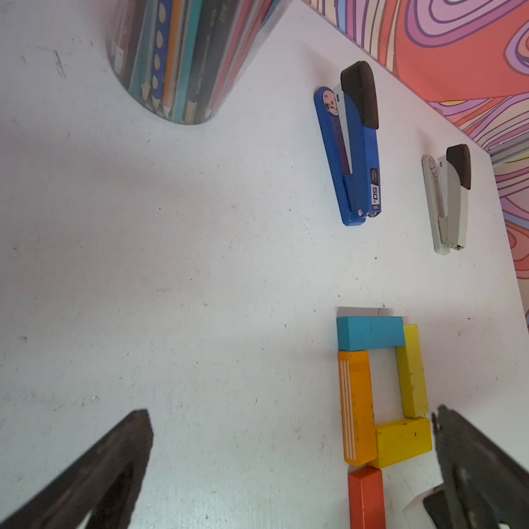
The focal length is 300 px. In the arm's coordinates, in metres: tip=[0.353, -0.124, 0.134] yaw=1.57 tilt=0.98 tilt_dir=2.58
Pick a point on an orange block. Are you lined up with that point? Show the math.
Orange block: pixel (356, 404)
Going straight down, the gripper lands at: (173, 397)
Gap right in the picture: about 0.155 m
Gap up in the picture: about -0.014 m
Picture right, in the arm's axes = (cos(yaw), sin(yaw)) = (cos(1.57), sin(1.57)) = (0.001, 1.000)
Picture up, in the arm's axes = (-sin(yaw), cos(yaw)) = (-1.000, 0.001)
Move = gap right * picture right + gap up * picture up = 0.155 * (0.001, 1.000) + (-0.014) * (-1.000, 0.001) = (0.014, 0.155) m
New position = tip + move = (0.353, -0.124) + (0.014, 0.155) = (0.367, 0.031) m
Length of the move = sqrt(0.014^2 + 0.155^2) = 0.156 m
Lined up (within 0.02 m)? 0.156 >= 0.02, so no
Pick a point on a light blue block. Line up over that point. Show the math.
Light blue block: pixel (370, 332)
Going straight down, the gripper lands at: (173, 397)
Gap right in the picture: about 0.173 m
Gap up in the picture: about 0.045 m
Picture right, in the arm's axes = (cos(yaw), sin(yaw)) = (cos(1.57), sin(1.57)) = (0.001, 1.000)
Picture up, in the arm's axes = (-sin(yaw), cos(yaw)) = (-1.000, 0.001)
Move = gap right * picture right + gap up * picture up = 0.173 * (0.001, 1.000) + 0.045 * (-1.000, 0.001) = (-0.045, 0.173) m
New position = tip + move = (0.353, -0.124) + (-0.045, 0.173) = (0.308, 0.049) m
Length of the move = sqrt((-0.045)^2 + 0.173^2) = 0.179 m
Lined up to begin with (within 0.02 m)? 0.179 >= 0.02, so no
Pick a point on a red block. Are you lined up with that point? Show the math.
Red block: pixel (367, 499)
Going straight down, the gripper lands at: (173, 397)
Gap right in the picture: about 0.168 m
Gap up in the picture: about -0.084 m
Picture right, in the arm's axes = (cos(yaw), sin(yaw)) = (cos(1.57), sin(1.57)) = (0.001, 1.000)
Picture up, in the arm's axes = (-sin(yaw), cos(yaw)) = (-1.000, 0.001)
Move = gap right * picture right + gap up * picture up = 0.168 * (0.001, 1.000) + (-0.084) * (-1.000, 0.001) = (0.084, 0.168) m
New position = tip + move = (0.353, -0.124) + (0.084, 0.168) = (0.437, 0.044) m
Length of the move = sqrt(0.084^2 + 0.168^2) = 0.188 m
Lined up (within 0.02 m)? 0.188 >= 0.02, so no
